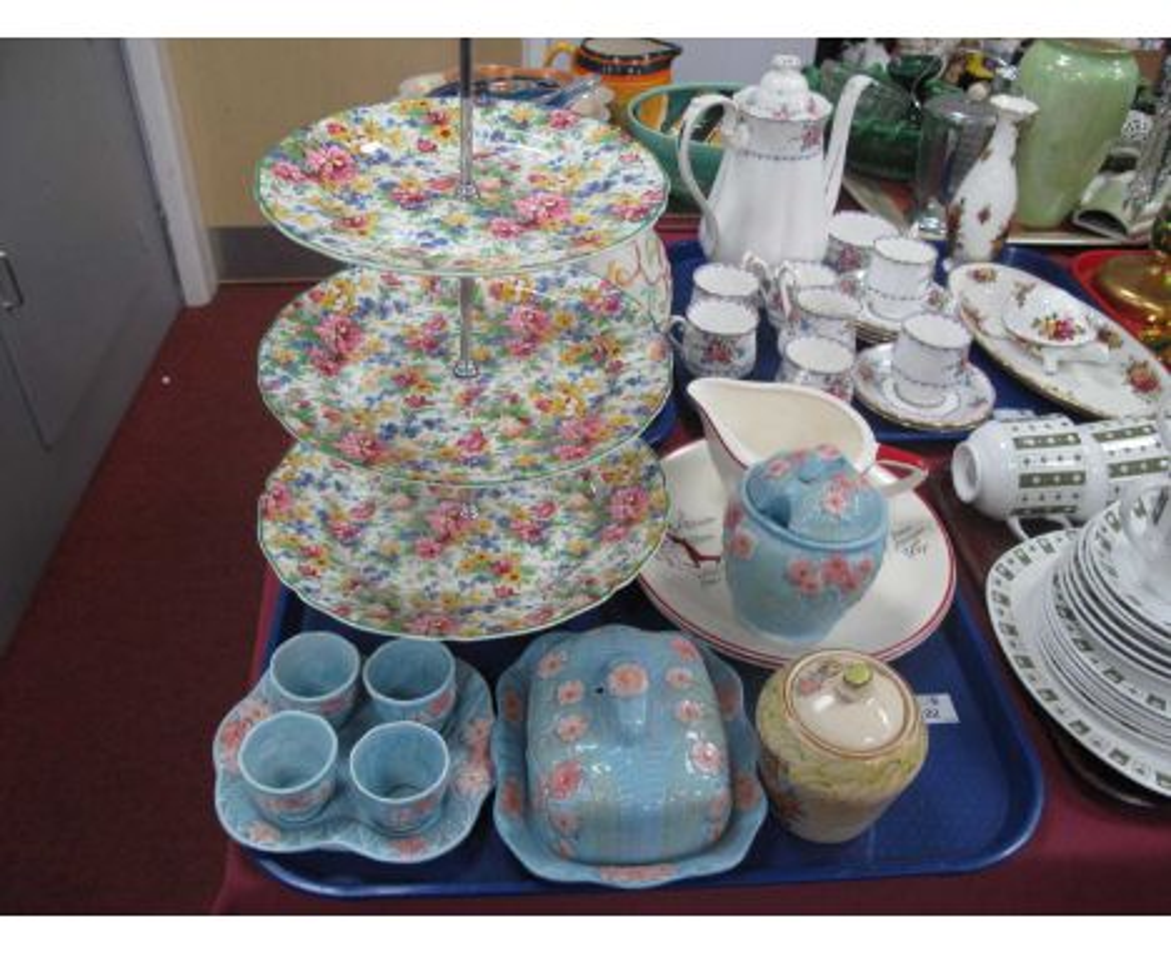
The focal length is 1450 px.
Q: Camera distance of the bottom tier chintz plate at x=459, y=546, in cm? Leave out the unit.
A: 78.6
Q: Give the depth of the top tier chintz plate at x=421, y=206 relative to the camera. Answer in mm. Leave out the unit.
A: 688
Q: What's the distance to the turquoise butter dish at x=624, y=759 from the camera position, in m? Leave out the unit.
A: 0.652
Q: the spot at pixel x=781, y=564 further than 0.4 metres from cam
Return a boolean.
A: True
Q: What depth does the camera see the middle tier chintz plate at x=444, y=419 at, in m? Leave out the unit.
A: 0.730
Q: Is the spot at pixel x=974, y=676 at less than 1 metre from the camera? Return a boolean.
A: True
